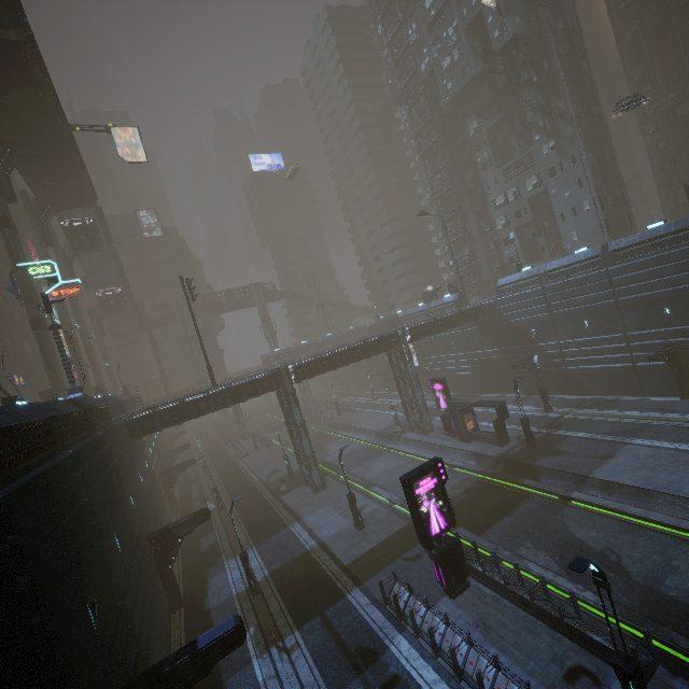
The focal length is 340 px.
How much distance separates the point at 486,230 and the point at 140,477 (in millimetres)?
56104

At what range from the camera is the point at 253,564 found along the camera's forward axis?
23.4 meters

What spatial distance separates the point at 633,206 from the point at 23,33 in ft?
330

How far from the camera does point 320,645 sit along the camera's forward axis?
1555cm

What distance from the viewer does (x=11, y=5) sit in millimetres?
21781

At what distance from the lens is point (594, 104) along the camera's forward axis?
45.2 meters

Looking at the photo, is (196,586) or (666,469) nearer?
(666,469)

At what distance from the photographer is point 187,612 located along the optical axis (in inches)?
810

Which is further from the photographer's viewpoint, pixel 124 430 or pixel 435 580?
pixel 124 430

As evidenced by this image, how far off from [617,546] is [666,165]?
210 feet

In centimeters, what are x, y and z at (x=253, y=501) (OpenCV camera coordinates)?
(-903, 1554, 3419)

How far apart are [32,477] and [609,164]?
61720 millimetres

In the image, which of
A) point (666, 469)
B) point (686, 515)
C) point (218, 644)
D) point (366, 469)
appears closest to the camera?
point (218, 644)

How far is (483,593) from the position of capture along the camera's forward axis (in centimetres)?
1564

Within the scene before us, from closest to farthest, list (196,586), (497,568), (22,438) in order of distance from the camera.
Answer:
(22,438) < (497,568) < (196,586)

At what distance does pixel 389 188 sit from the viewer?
75.9 meters

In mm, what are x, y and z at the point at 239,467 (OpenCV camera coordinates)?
(-14339, 16840, 47062)

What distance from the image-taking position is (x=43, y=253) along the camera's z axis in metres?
38.7

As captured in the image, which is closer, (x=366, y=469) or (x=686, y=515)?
(x=686, y=515)

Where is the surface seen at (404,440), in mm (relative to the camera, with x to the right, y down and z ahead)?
(6802, 10969, 39219)

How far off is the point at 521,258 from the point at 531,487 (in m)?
39.0

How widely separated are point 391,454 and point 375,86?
8150 centimetres

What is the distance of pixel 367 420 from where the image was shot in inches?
2020
